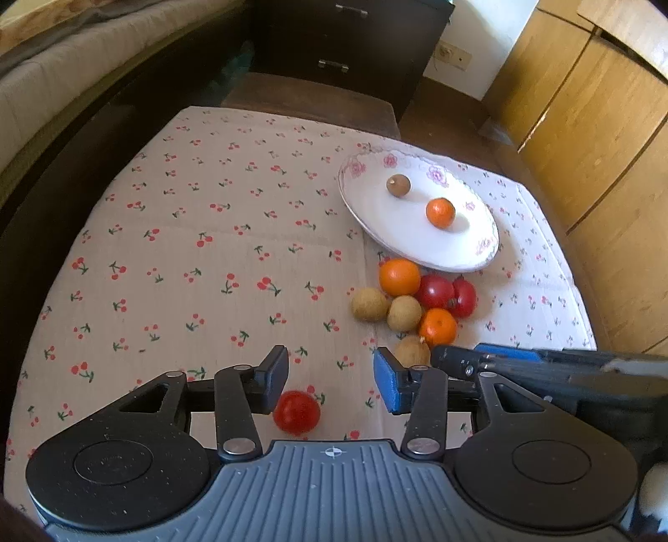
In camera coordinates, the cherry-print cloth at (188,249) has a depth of 0.233 metres.
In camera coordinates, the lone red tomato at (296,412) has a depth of 0.173 metres.
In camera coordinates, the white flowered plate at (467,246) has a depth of 0.314 metres.
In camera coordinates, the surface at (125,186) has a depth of 0.246 metres.
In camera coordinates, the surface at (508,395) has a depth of 0.081 metres.
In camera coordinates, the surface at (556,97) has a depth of 0.720 metres.
